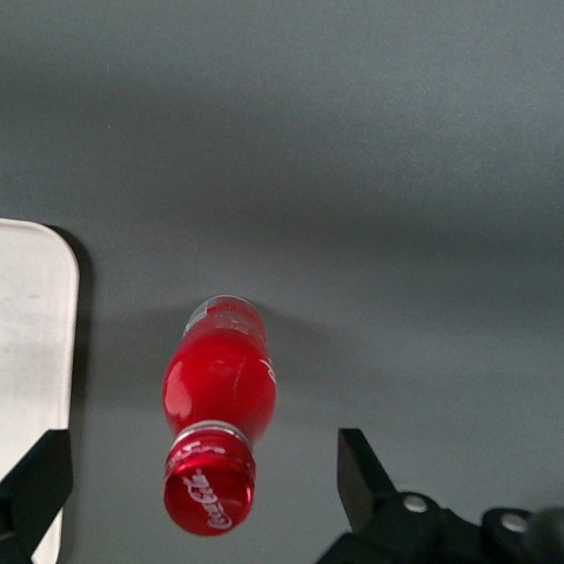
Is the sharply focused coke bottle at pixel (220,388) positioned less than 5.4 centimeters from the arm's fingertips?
yes
